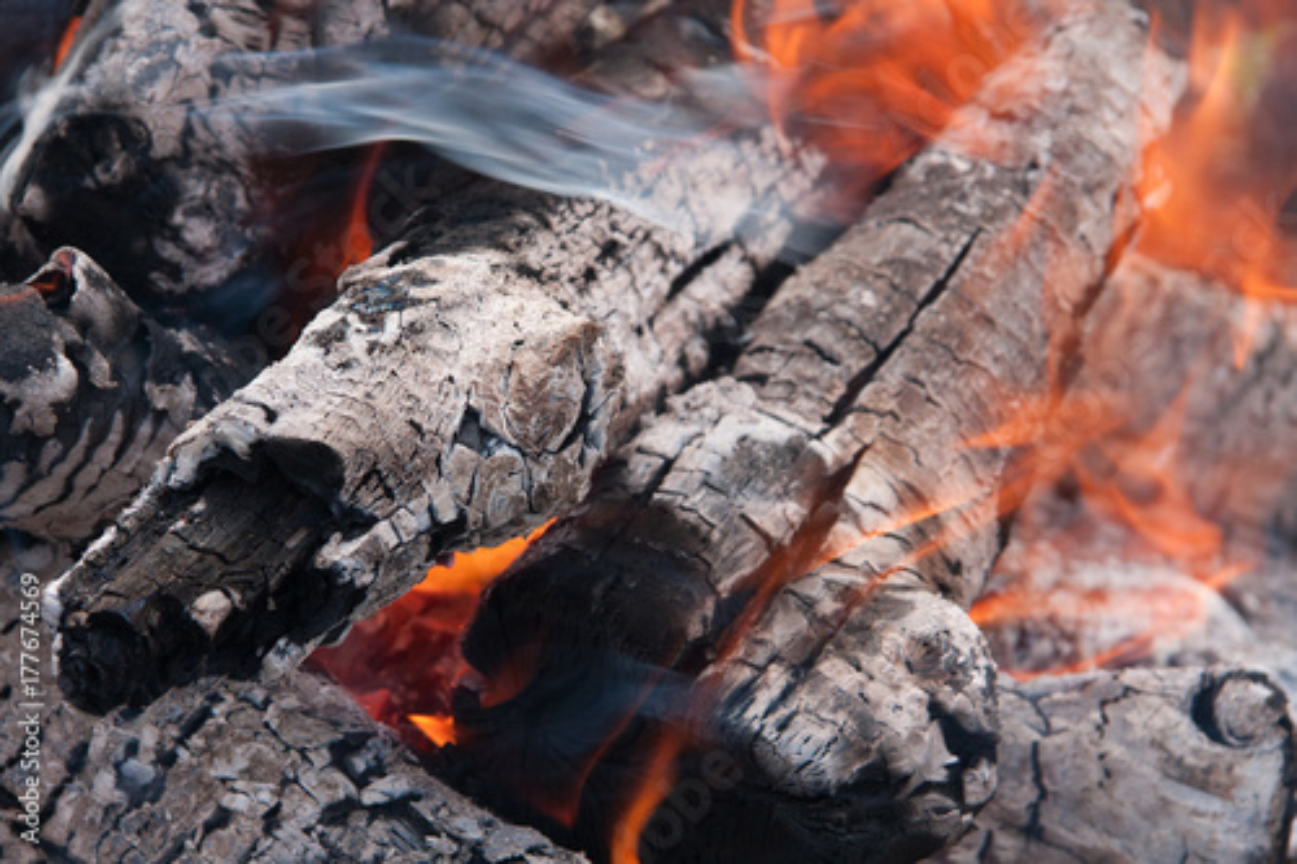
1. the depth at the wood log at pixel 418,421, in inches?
The depth is 17.2 inches.
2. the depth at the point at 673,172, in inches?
The depth is 23.6 inches.
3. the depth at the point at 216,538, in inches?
The depth is 16.1 inches.
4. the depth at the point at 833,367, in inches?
The depth is 22.0 inches.
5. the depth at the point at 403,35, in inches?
The depth is 22.6 inches.
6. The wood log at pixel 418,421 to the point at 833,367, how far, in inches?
7.5 inches
